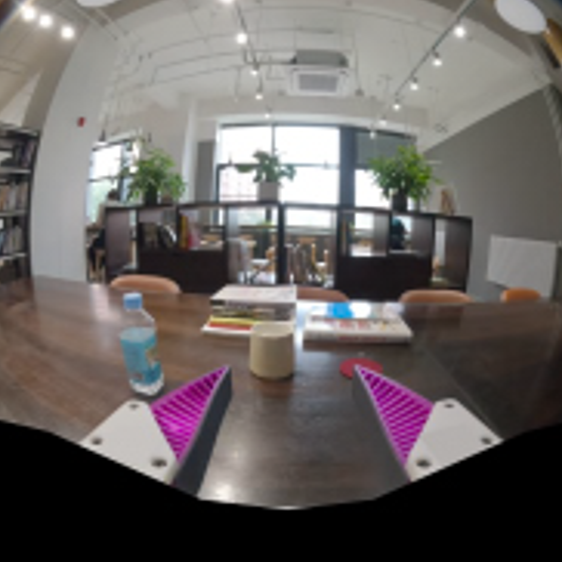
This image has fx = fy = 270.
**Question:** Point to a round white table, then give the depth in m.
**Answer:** I don't see any round white table in this image.

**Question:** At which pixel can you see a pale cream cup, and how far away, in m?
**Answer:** (273,347), 0.5 metres

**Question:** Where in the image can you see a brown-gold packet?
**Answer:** I'd need a view that shows the brown-gold packet, and this one doesn't.

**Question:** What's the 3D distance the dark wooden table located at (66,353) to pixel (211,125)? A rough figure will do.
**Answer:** roughly 6.8 metres

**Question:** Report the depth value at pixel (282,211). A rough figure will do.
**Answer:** roughly 1.7 metres

